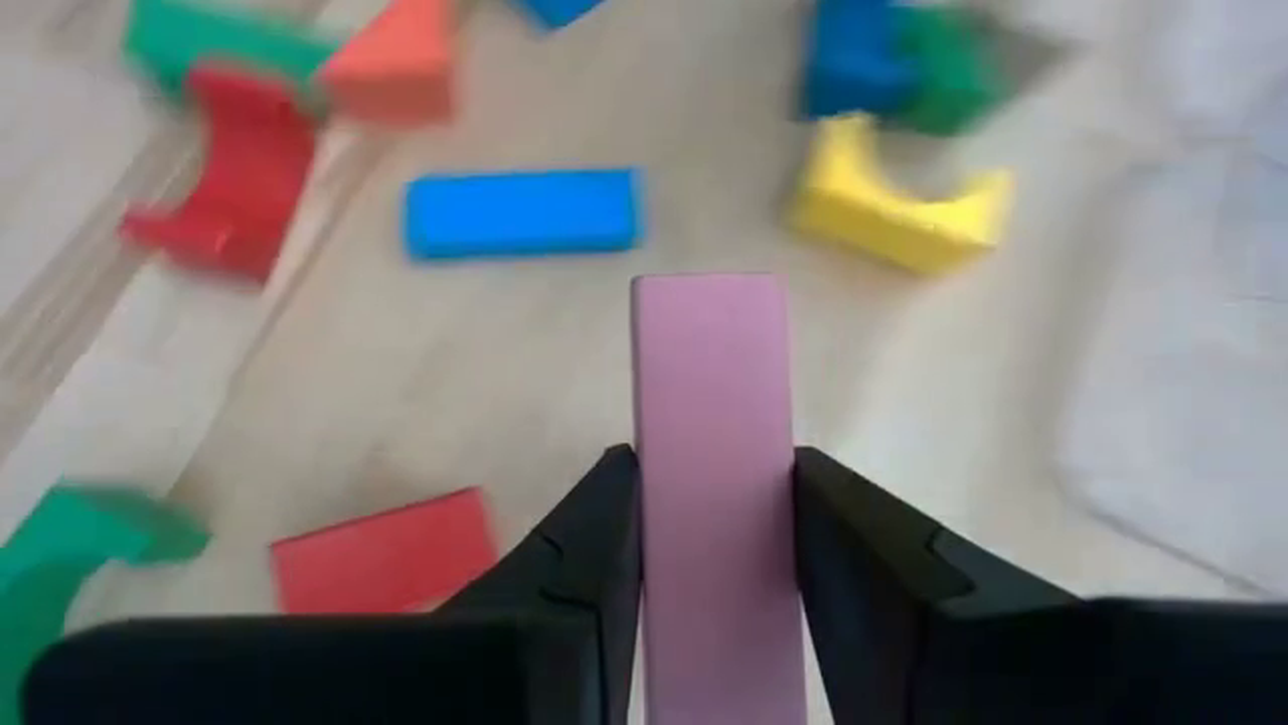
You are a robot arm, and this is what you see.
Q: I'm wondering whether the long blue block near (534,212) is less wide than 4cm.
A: Yes
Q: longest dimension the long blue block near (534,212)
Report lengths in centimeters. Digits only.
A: 7.4
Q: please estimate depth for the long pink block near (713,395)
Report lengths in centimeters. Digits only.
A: 9.7
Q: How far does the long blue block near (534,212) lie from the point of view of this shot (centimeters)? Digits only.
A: 21.1
